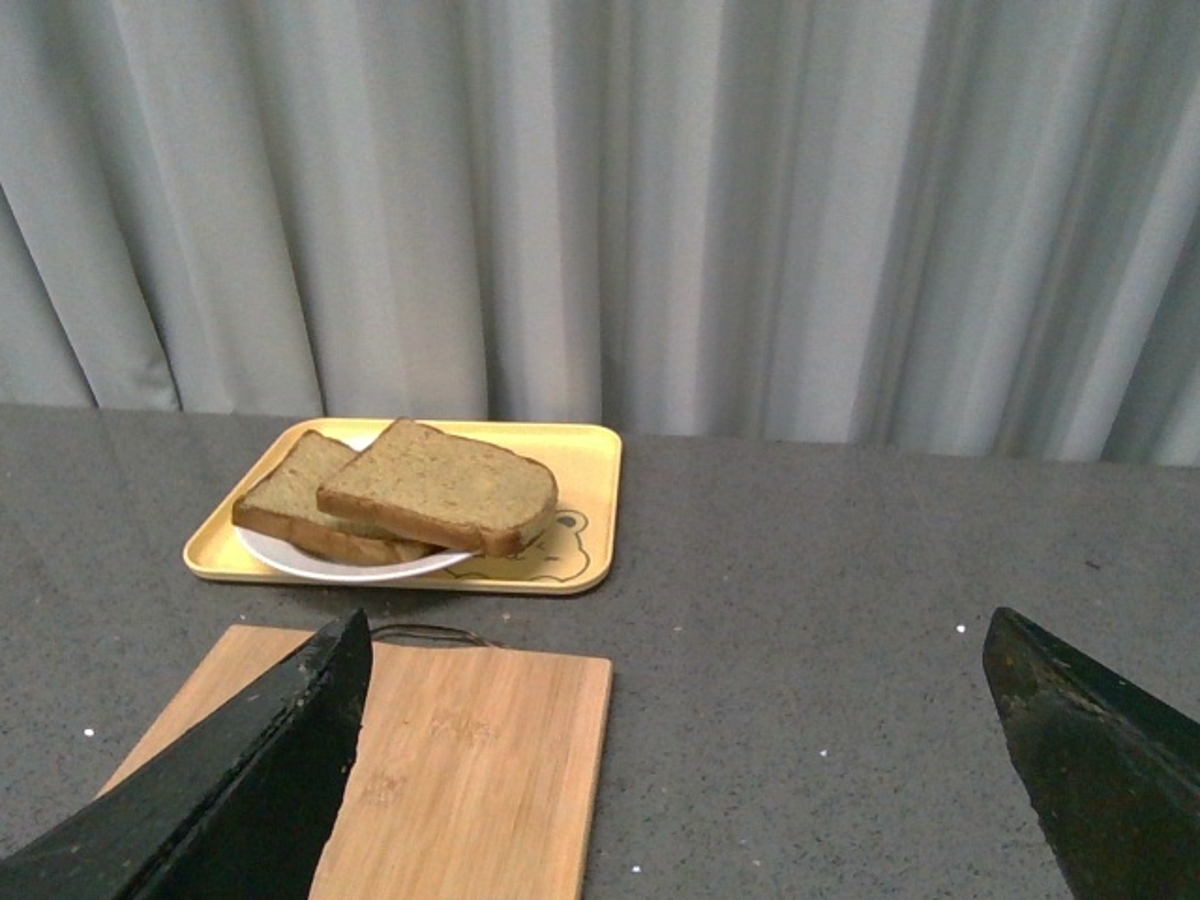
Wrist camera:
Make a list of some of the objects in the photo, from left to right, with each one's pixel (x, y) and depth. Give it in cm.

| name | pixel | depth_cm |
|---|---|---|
| white plate | [276, 554] | 50.9 |
| brown bread slice | [282, 505] | 50.4 |
| brown bread slice | [422, 482] | 50.8 |
| wooden cutting board | [473, 777] | 36.3 |
| yellow tray | [574, 554] | 55.2 |
| gray curtain | [932, 225] | 63.5 |

